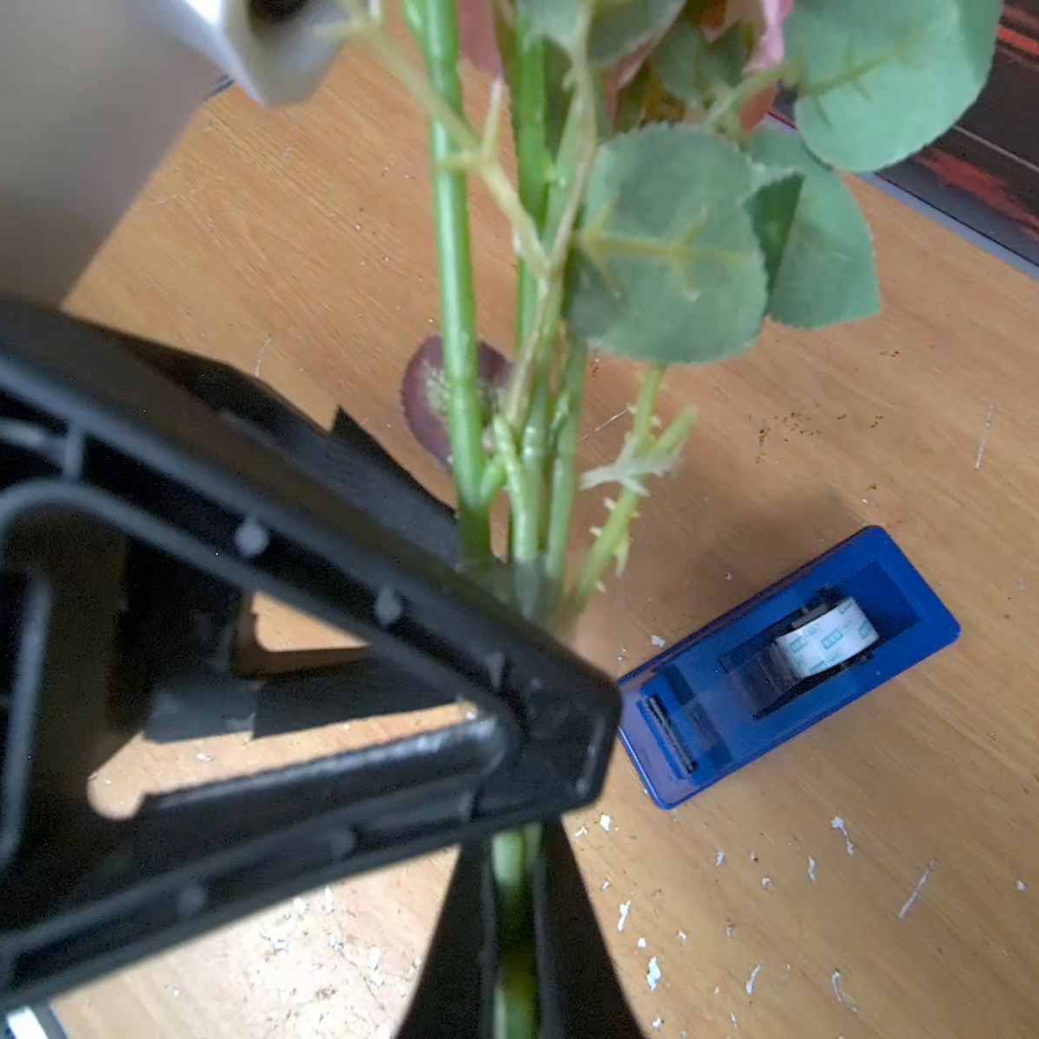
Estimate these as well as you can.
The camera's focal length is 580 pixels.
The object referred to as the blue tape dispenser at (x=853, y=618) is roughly 6.2 in long.
